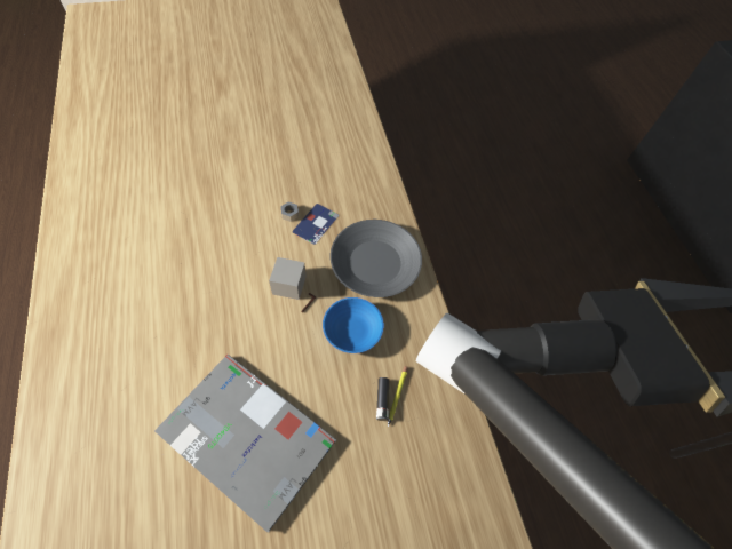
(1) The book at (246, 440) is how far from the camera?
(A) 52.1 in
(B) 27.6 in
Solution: B
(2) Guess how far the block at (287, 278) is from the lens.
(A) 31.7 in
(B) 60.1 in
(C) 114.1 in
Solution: A
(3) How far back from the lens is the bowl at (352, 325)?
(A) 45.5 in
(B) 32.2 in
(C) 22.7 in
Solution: B
